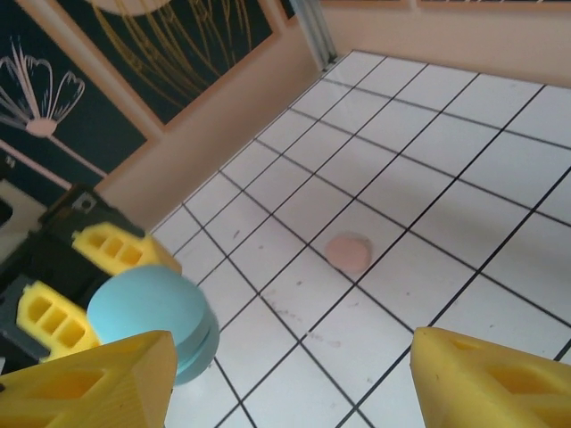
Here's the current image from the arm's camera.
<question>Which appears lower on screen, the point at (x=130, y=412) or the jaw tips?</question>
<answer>the point at (x=130, y=412)</answer>
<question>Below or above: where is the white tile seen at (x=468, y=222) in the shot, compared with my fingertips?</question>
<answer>above</answer>
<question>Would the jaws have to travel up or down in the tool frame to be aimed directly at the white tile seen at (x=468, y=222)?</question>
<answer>down</answer>
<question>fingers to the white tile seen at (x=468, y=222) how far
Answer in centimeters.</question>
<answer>40.5</answer>
